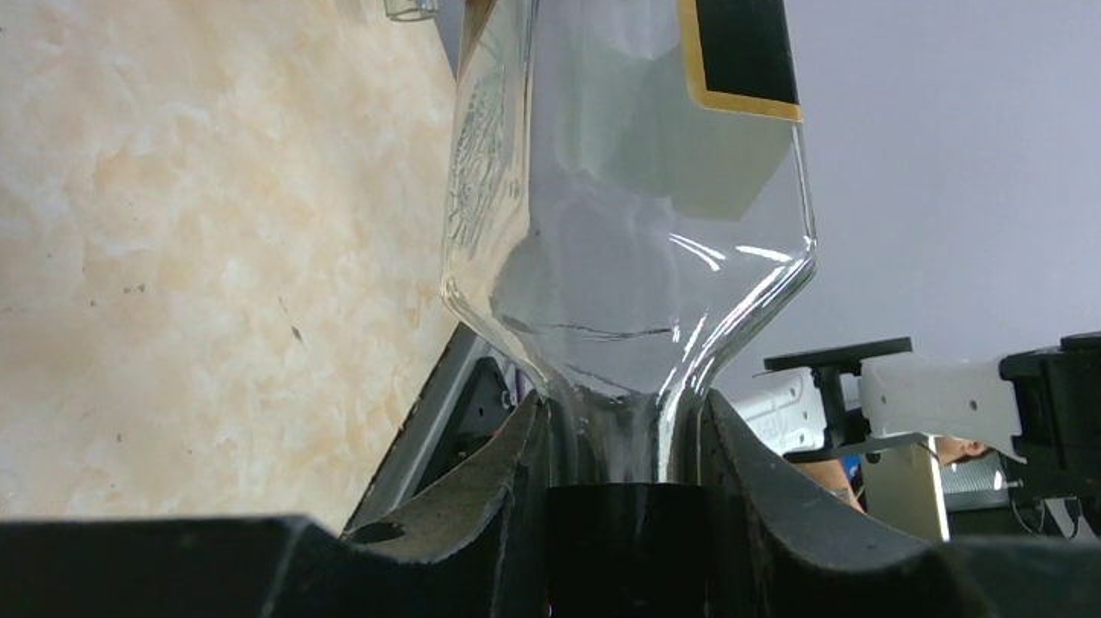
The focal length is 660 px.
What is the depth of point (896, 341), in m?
0.56
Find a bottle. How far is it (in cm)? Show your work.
Pixel: (629, 238)
Opposite edges: (460, 316), (772, 316)
Size in pixels = 772 - 460 = 312 px
Real size: about 6.1 cm
Depth = focal length * real size / size in pixels = 660 * 6.1 / 312 = 12.9 cm
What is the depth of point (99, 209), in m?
0.21
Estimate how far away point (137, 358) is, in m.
0.22
